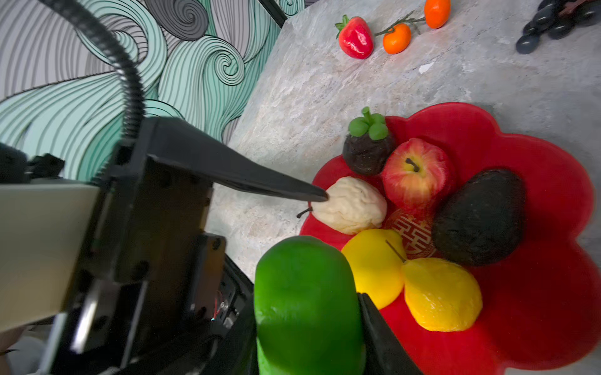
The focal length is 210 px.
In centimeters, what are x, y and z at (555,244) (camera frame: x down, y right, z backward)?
(3.9, 16.9, -14.5)

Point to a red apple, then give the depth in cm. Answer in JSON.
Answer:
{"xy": [413, 175], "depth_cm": 19.5}

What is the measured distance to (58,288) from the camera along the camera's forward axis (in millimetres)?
82

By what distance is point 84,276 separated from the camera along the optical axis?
0.089 metres

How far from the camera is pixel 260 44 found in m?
0.755

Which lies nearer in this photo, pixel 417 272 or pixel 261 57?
pixel 417 272

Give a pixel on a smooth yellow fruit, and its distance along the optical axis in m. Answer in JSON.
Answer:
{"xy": [374, 266], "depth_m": 0.196}

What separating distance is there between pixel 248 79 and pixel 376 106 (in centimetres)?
56.9

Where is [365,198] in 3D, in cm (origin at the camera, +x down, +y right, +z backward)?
(1.4, 6.2, -23.3)

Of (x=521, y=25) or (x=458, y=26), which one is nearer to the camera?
(x=521, y=25)

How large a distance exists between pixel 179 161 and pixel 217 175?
1.7 centimetres

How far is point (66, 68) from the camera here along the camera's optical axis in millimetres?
472

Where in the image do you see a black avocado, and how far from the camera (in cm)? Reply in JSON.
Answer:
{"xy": [481, 217], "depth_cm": 16.0}

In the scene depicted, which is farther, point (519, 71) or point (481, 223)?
point (519, 71)

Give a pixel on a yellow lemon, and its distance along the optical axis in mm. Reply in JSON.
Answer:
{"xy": [442, 295], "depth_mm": 163}

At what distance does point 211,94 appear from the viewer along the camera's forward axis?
0.680 metres

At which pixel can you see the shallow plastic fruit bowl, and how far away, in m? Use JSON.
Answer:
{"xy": [536, 292], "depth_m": 0.148}

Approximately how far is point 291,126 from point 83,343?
1.441 ft

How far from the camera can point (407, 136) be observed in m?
0.250

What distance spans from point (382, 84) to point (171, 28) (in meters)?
0.607

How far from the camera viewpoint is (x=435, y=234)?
189 millimetres

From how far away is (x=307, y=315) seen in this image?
7.1 centimetres

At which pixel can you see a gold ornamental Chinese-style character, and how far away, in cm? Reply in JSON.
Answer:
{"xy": [412, 232], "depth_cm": 24.0}
